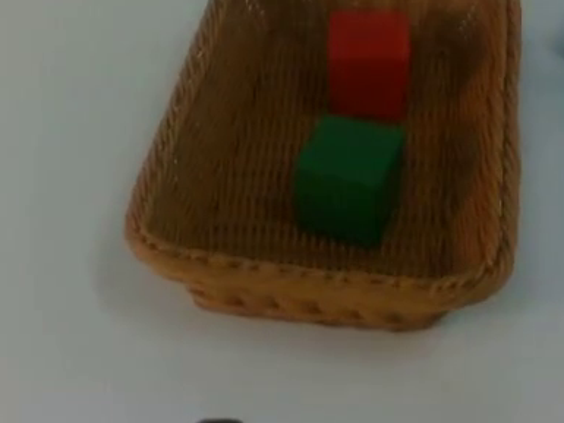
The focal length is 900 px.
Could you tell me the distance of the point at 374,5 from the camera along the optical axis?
623 millimetres

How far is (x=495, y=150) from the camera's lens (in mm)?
483

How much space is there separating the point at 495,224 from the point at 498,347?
0.072m

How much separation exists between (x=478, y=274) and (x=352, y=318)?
3.02 inches

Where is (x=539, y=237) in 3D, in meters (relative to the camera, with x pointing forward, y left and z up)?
(0.526, -0.149, -0.015)

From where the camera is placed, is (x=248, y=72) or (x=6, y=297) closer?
(x=6, y=297)

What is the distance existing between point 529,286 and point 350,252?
10.0 cm

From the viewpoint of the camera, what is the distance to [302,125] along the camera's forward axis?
579mm

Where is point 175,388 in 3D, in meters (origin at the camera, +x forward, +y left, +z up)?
(0.459, 0.055, -0.091)

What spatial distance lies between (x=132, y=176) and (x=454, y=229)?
0.203 metres

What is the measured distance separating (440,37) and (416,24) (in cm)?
1.8

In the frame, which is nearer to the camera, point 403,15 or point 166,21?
point 403,15

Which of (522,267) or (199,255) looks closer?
(199,255)

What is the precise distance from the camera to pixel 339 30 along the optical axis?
565mm

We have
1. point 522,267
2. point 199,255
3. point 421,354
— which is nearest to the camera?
point 199,255

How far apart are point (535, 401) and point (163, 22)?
0.391m

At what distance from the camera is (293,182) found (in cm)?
53.9

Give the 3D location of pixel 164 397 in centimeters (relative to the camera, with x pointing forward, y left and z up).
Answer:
(45.5, 6.0, -9.5)

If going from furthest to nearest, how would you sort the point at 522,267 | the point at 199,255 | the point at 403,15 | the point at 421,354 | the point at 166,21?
the point at 166,21 > the point at 403,15 > the point at 522,267 > the point at 421,354 > the point at 199,255

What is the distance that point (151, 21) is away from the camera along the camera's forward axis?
0.678 metres

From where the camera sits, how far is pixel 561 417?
0.445m

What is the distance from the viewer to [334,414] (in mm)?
447

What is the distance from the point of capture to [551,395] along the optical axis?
0.454 metres
